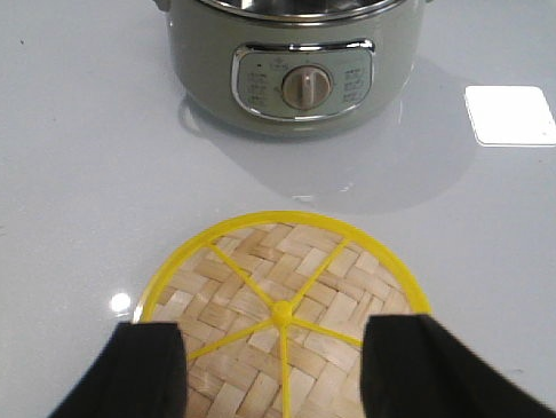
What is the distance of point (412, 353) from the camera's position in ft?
0.334

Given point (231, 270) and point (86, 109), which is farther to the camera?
point (86, 109)

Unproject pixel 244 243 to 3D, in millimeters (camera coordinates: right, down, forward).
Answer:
(-27, 27, 445)

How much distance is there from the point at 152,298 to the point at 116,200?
0.123 metres

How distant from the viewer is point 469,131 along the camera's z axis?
56.8 centimetres

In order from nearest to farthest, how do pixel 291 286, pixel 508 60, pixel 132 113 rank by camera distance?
pixel 291 286, pixel 132 113, pixel 508 60

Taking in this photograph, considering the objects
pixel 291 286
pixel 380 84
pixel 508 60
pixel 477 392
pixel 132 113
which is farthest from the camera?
pixel 508 60

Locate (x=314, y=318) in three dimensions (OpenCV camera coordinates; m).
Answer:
(0.025, 0.076, 0.392)

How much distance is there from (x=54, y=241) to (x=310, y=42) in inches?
10.58

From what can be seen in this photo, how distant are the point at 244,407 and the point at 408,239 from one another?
8.09 inches

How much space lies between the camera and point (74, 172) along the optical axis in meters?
0.523

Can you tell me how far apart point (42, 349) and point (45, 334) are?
1.2cm

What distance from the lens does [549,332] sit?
1.422 ft

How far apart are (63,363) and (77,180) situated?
0.586 ft

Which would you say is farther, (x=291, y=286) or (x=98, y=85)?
(x=98, y=85)

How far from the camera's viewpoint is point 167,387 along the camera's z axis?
9.3cm

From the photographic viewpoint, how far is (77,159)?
53.3cm

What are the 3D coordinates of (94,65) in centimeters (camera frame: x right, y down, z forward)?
(-20.4, -15.9, 62.1)

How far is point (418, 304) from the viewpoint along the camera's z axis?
0.422 metres

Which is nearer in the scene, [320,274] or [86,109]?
[320,274]

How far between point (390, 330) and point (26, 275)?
41.2 cm

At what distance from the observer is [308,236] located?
0.453 metres

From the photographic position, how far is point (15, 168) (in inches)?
20.62
